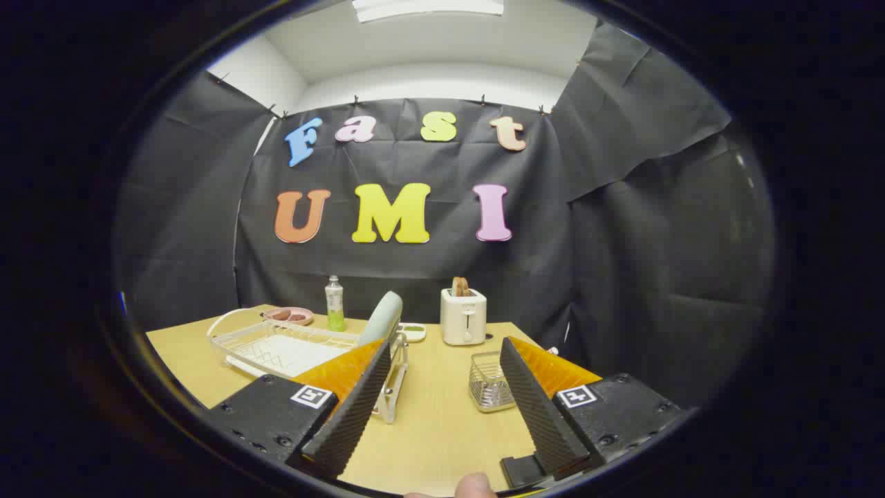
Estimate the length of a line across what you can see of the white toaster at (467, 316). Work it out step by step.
Actual span ~ 12.9 cm
Edges: (440, 316), (485, 316)
Span in pixels = 485 - 440 = 45 px
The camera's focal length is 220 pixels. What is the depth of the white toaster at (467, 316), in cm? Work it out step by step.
Depth = focal length * actual span / span in pixels = 220 * 12.9 / 45 = 63.1 cm
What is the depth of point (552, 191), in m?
0.948
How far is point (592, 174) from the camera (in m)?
0.724
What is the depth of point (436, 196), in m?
0.942
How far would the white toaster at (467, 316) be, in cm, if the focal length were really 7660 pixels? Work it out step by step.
Depth = focal length * actual span / span in pixels = 7660 * 12.9 / 45 = 2195.9 cm
